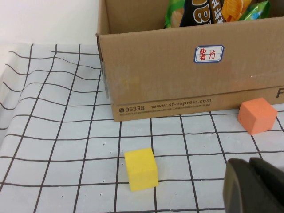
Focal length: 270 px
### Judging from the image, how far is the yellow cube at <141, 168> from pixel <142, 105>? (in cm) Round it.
12 centimetres

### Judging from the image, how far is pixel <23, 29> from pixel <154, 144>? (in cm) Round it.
38 centimetres

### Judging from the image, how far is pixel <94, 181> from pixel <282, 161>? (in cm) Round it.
25 centimetres

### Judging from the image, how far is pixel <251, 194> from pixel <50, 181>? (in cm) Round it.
32 centimetres

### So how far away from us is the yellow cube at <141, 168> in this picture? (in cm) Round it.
32 centimetres

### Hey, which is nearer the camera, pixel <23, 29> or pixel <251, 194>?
Pixel <251, 194>

